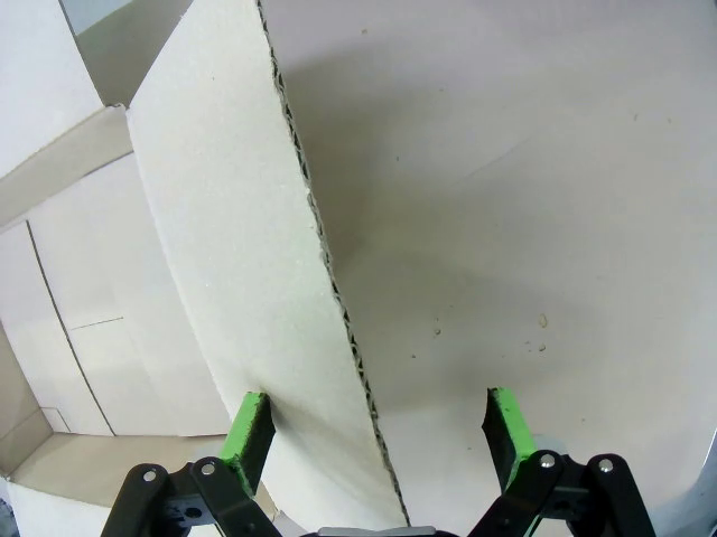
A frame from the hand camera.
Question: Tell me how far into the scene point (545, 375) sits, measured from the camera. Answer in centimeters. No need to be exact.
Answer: 28

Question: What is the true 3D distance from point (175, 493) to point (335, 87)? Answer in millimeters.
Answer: 232

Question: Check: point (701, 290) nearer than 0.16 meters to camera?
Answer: Nope.

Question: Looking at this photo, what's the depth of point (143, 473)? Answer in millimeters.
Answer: 86

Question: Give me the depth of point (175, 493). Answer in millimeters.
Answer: 87

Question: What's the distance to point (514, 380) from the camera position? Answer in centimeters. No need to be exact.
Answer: 28

